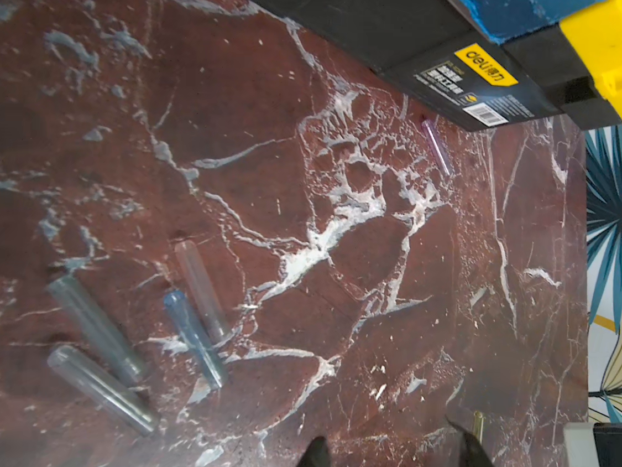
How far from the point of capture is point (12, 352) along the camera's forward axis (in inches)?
6.31

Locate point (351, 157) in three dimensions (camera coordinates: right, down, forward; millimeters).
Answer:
(29, -47, 252)

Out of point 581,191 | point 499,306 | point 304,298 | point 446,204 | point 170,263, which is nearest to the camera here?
point 170,263

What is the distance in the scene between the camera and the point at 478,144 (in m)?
0.347

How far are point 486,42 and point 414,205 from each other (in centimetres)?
12.5

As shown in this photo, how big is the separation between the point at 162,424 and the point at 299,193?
0.415ft

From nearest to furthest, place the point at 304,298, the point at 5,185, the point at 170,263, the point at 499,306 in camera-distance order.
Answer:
the point at 5,185 < the point at 170,263 < the point at 304,298 < the point at 499,306

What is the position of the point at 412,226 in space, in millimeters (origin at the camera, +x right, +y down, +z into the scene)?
(83, -5, 287)

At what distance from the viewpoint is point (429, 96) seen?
266 mm

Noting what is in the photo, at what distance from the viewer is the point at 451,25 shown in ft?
0.613

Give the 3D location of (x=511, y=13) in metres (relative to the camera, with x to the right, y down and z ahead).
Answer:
(0.086, -0.089, 0.146)

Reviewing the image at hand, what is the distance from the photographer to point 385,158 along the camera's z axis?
27.0cm

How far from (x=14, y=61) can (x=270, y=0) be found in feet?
0.359

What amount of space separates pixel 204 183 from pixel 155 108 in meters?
0.036

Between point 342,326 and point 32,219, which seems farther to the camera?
point 342,326

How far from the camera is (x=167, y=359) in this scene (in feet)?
0.616

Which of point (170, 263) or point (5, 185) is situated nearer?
point (5, 185)

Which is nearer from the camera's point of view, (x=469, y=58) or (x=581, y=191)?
(x=469, y=58)

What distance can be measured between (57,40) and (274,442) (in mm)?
200

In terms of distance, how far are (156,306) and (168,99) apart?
0.089m

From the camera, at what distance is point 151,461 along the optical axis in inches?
7.20

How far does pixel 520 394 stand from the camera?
390 millimetres

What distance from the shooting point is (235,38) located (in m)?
0.210
